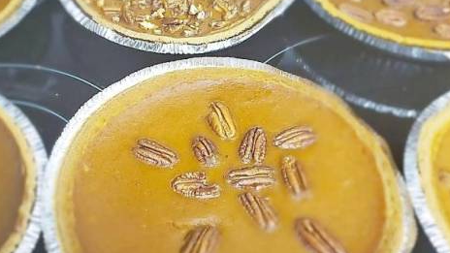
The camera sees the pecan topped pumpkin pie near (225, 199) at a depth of 0.675 m.
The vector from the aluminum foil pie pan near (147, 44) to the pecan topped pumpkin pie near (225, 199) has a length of 0.150 m.
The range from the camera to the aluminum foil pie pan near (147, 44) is 0.745 m.
